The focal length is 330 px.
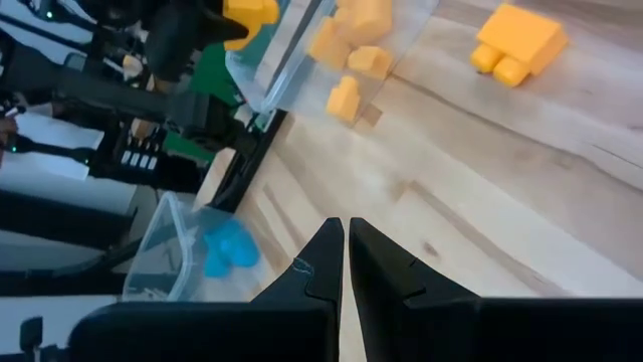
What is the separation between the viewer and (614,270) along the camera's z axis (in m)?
0.240

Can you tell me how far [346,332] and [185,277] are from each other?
0.737ft

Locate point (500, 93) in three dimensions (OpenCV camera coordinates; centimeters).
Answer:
(18.2, -8.6, 32.7)

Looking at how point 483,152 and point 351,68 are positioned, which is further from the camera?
point 351,68

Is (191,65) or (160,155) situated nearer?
(191,65)

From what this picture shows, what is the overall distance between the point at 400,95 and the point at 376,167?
0.320 feet

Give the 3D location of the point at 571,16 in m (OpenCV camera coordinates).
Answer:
(0.228, -0.146, 0.294)

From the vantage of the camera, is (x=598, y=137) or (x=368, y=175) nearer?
(x=598, y=137)

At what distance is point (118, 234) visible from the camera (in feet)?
14.212

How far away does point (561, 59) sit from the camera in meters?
0.293

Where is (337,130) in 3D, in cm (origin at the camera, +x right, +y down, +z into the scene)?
(2.6, -7.3, 49.6)

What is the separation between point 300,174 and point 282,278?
18.67 inches

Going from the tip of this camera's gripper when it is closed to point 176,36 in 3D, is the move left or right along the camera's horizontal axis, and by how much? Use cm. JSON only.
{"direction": "left", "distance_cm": 13.4}

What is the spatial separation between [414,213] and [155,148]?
1.654 m

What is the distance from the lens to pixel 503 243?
298 millimetres

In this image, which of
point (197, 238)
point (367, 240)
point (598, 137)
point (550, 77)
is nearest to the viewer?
point (367, 240)

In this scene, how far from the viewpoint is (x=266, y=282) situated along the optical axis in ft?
1.793

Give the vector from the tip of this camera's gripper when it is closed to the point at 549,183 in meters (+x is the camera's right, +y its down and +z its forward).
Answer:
(0.188, -0.014, 0.172)

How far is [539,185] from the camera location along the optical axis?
28.6 centimetres

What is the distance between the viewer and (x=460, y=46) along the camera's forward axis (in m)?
0.370

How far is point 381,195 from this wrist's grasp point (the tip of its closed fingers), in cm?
30.9

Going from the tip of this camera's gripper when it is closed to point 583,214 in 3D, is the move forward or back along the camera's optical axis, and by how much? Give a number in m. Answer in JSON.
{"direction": "forward", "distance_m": 0.150}

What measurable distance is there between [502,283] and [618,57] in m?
0.209

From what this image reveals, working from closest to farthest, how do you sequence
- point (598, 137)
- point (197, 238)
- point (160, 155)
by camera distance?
1. point (598, 137)
2. point (197, 238)
3. point (160, 155)

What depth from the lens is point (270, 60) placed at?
69.7 centimetres

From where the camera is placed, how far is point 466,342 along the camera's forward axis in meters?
0.039

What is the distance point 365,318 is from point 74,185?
15.973ft
